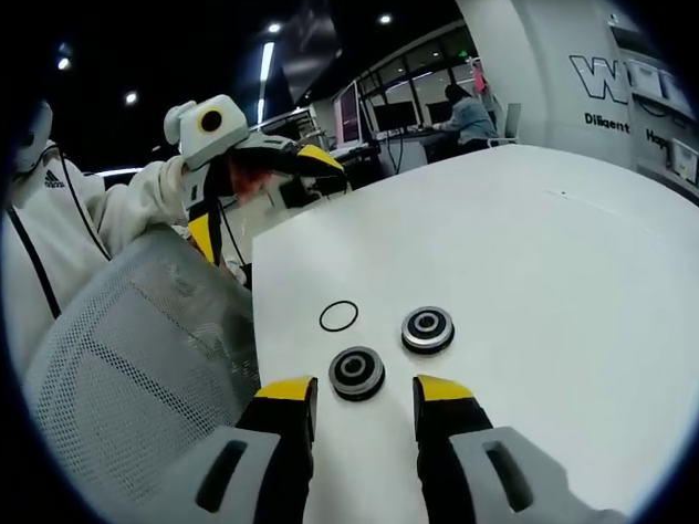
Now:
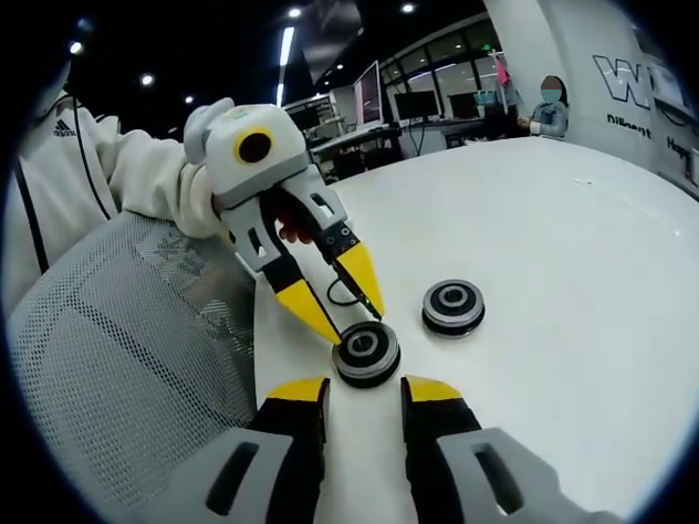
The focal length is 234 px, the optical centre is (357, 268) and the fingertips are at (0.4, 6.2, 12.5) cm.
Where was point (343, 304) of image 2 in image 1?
[334, 330]
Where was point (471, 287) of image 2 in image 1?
[442, 313]
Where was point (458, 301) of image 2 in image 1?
[430, 326]
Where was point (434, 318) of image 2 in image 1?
[411, 342]
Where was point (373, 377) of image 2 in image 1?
[363, 393]
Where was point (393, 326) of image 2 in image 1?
[377, 350]
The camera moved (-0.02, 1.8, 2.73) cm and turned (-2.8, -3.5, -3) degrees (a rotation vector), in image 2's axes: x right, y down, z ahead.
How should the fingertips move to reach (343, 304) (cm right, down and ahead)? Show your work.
In image 1: (334, 330)
Lens distortion: too large to triangulate
Depth by eye ≈ 19.8 cm
Right of the camera = (x - centre x) * depth / focal length = (343 - 357) * 19.8 / 234 = -1.2 cm
Down from the camera = (y - centre y) * depth / focal length = (304 - 268) * 19.8 / 234 = 3.0 cm
Offset = (right, down, depth) - fingertips = (-1.2, 3.0, 19.8) - (0.4, 6.2, 12.5) = (-1.6, -3.2, 7.3) cm
If I closed now, would that point be between the fingertips? no
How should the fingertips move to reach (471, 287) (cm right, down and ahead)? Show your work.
In image 1: (442, 313)
Lens distortion: too large to triangulate
Depth by eye ≈ 14.6 cm
Right of the camera ≈ 7.8 cm
Down from the camera ≈ 1.4 cm
Offset = (right, down, depth) - fingertips = (7.8, 1.4, 14.6) - (0.4, 6.2, 12.5) = (7.4, -4.8, 2.1) cm
If I closed now, would that point be between the fingertips? no
